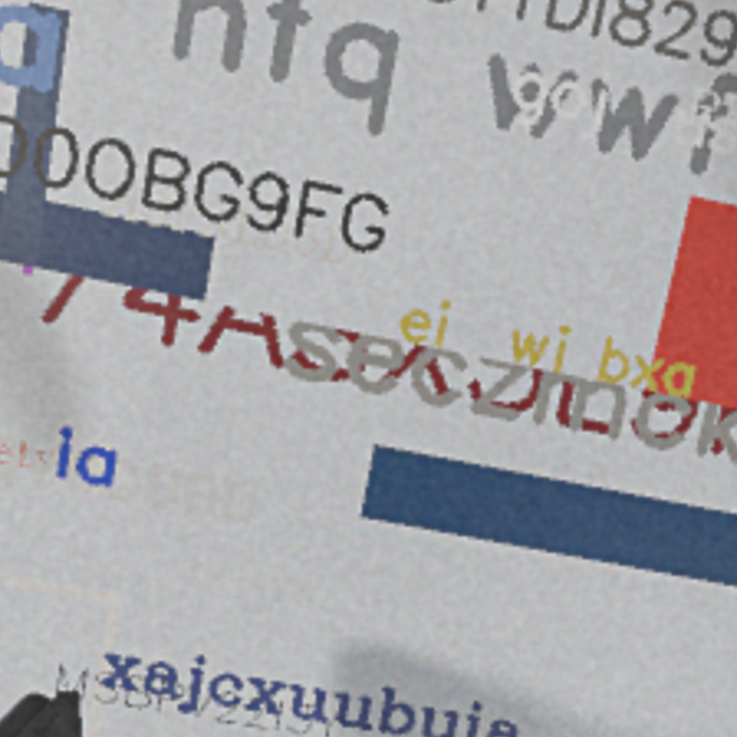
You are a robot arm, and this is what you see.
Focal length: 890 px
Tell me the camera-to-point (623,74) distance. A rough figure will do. Point (623,74) lies at roughly 0.10 meters from the camera.
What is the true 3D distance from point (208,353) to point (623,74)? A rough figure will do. The straight-line distance between point (208,353) and point (623,74) is 0.06 meters.
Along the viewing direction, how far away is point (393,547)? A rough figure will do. Point (393,547) lies at roughly 0.11 meters from the camera.
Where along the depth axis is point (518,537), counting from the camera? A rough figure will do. The distance from the camera to point (518,537) is 0.11 meters.
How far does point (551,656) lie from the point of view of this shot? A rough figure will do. The camera sees point (551,656) at a depth of 0.11 meters.
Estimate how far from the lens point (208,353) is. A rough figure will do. In camera coordinates, point (208,353) has a depth of 0.11 meters.
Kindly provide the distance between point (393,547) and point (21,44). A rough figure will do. The estimated distance from point (21,44) to point (393,547) is 0.07 meters.
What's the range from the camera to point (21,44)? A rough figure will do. In camera coordinates, point (21,44) has a depth of 0.11 meters.
